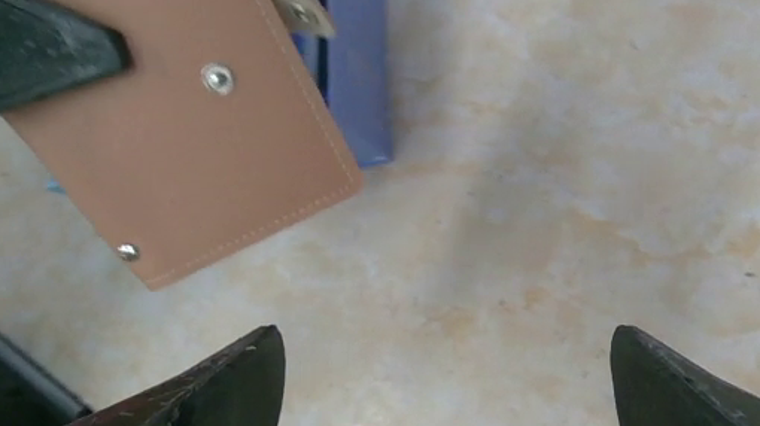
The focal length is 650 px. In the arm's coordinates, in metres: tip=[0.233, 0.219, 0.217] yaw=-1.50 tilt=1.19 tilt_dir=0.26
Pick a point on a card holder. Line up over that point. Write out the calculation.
Card holder: at (194, 154)
Going straight down, the gripper lands at: (618, 390)
Gap right in the picture ≈ -0.093 m
Gap up in the picture ≈ 0.064 m
Picture right, in the arm's axes = (cos(yaw), sin(yaw)) = (cos(-1.50), sin(-1.50)) = (0.071, -0.997)
Picture up, in the arm's axes = (-sin(yaw), cos(yaw)) = (0.997, 0.071)
Move = gap right · picture right + gap up · picture up = -0.093 · (0.071, -0.997) + 0.064 · (0.997, 0.071) = (0.057, 0.097) m
New position = tip + move = (0.233, 0.219) + (0.057, 0.097) = (0.290, 0.316) m
Length of the move = √(0.057² + 0.097²) = 0.113 m
Lined up to begin with (within 0.02 m)? 0.113 ≥ 0.02, so no
